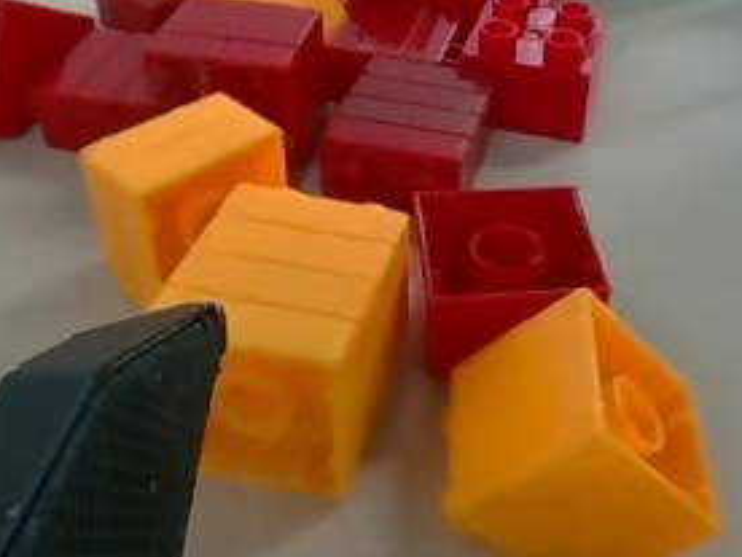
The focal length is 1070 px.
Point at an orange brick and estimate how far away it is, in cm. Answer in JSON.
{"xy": [579, 466], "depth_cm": 14.3}
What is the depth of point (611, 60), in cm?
28.2
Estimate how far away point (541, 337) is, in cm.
15.9
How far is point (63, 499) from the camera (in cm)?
6.6
